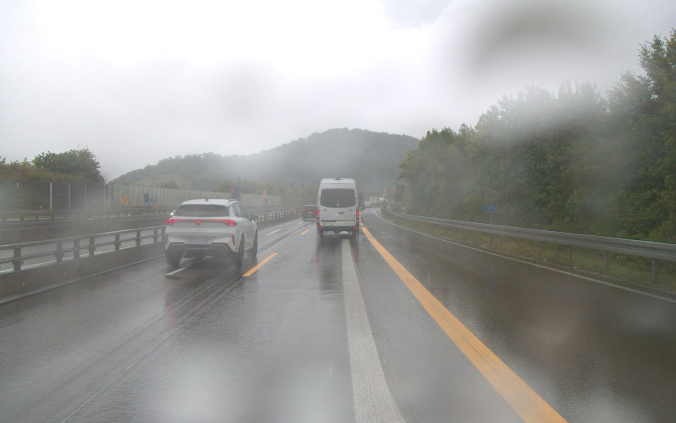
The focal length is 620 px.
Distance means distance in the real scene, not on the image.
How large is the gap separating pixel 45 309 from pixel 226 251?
451cm

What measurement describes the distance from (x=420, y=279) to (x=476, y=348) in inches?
241

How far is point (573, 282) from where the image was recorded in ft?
53.6

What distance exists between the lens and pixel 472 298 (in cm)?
2367

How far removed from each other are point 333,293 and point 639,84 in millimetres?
14415

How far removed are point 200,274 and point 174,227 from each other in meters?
1.16

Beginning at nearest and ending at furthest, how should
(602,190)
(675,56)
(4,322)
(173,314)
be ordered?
(4,322) < (173,314) < (675,56) < (602,190)

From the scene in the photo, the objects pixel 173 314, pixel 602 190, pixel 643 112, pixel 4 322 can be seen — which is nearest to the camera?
pixel 4 322

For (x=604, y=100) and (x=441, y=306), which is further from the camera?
(x=604, y=100)

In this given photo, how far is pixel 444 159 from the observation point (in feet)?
167

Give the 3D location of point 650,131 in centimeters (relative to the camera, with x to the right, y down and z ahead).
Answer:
(978, -237, 1919)

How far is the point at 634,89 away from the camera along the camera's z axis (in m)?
19.8

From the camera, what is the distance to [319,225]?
1077 inches

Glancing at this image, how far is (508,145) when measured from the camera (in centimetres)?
3211

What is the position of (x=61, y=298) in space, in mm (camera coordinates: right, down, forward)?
(-5036, 1495, 11233)

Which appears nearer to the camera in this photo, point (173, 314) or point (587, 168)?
point (173, 314)

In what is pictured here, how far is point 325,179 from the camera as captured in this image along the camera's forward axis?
90.1 ft

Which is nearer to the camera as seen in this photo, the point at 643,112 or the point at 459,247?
the point at 643,112

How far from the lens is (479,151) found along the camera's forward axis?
38.3 m

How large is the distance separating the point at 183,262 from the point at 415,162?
2469 inches

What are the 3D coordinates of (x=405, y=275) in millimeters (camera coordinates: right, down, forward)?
(1464, 1317, 13368)

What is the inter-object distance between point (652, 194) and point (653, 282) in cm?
933

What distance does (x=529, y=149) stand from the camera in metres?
30.2
